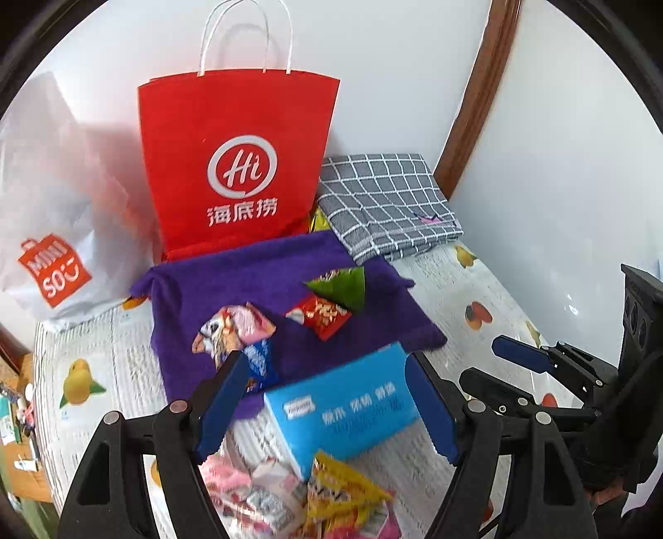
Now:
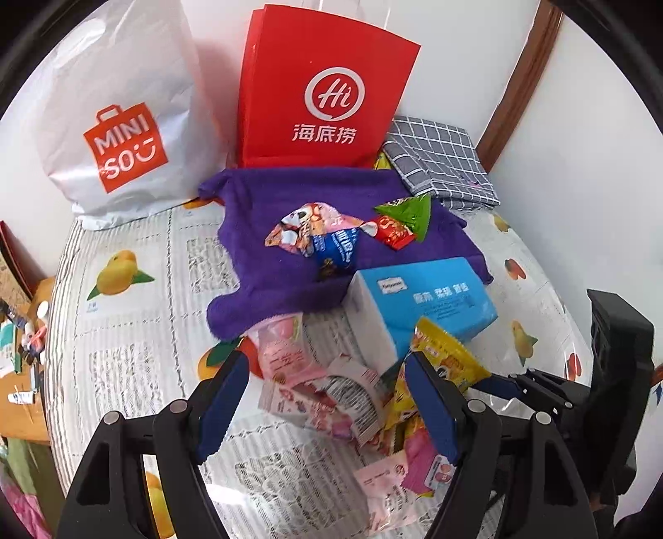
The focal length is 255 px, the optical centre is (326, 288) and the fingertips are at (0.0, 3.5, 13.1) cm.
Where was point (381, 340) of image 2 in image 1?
[291, 458]
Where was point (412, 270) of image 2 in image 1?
[325, 381]
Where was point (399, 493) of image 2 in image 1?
out of view
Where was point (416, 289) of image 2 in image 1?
[326, 407]
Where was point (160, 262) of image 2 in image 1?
[108, 372]
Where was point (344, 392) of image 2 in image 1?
[261, 501]
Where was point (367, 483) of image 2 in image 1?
out of view
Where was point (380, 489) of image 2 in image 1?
out of view
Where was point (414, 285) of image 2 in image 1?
[324, 403]
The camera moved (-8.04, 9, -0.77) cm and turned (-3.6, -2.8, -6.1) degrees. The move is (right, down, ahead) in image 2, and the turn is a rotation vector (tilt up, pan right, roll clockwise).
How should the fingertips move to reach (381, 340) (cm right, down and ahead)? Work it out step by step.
In image 1: (291, 458)
Lens distortion: too large to triangulate
Depth ~ 20.2 cm
Right of the camera ~ 4.5 cm
Down from the camera ~ 4.2 cm
From the fingertips = (right, down, depth) - fingertips = (4.5, 4.2, 20.2) - (0.0, 3.5, 13.1) = (4.5, 0.7, 7.1) cm
Would closing now pinch that exact spot? no
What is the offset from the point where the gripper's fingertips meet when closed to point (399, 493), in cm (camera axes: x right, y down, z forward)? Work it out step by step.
In image 1: out of view, so can't triangulate
Depth ~ 14.6 cm
Right of the camera ~ 5.8 cm
Down from the camera ~ 16.1 cm
From the fingertips = (right, down, depth) - fingertips = (5.8, 16.1, 14.6) - (0.0, 3.5, 13.1) = (5.8, 12.6, 1.5) cm
Would closing now pinch that exact spot? no
